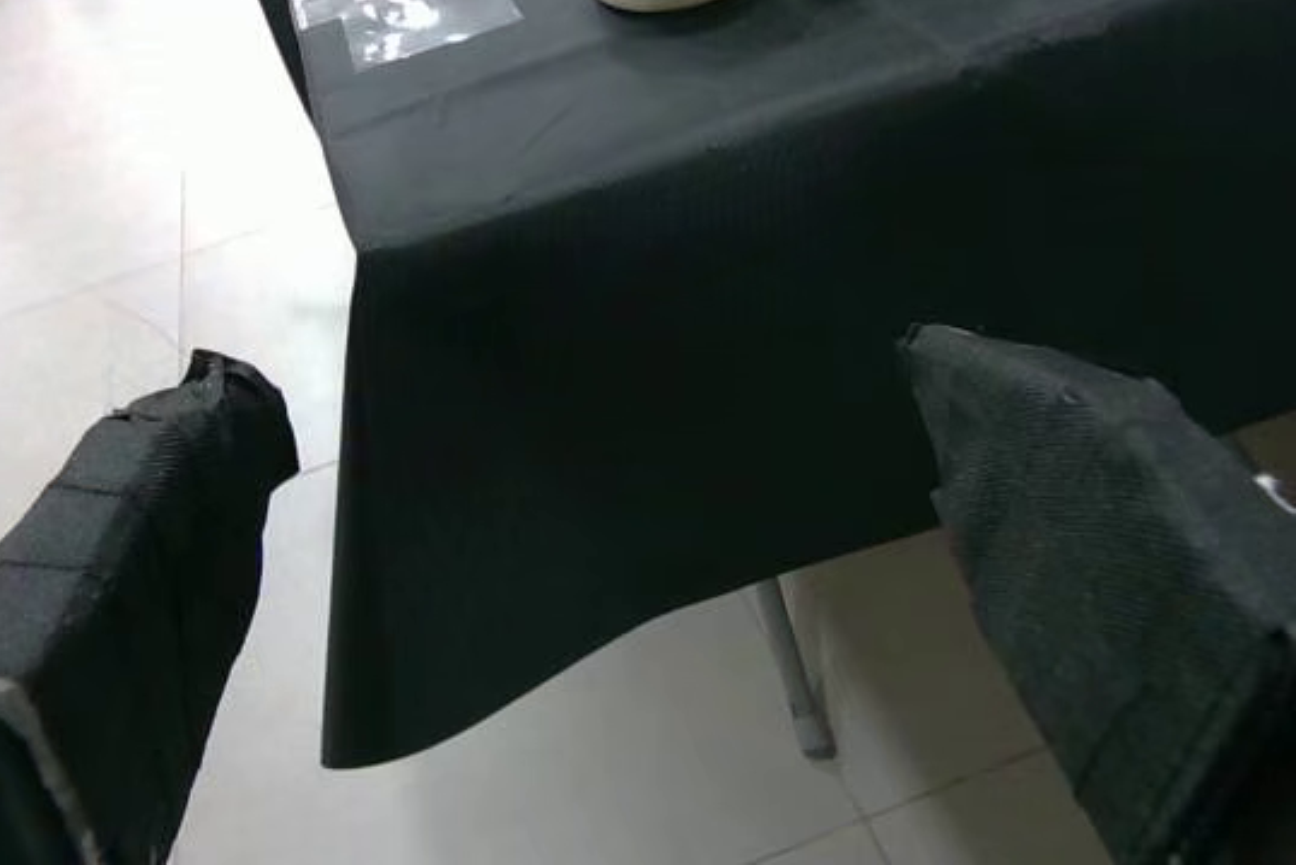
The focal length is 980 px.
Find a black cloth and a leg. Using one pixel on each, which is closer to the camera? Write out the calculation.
Black cloth: pixel (1128, 557), depth ~ 6.9 cm
Leg: pixel (817, 743), depth ~ 80.2 cm
Comparison: 6.9 < 80.2
Answer: black cloth
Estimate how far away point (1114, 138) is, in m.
0.240
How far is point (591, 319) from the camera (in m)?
0.231
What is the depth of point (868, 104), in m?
0.237
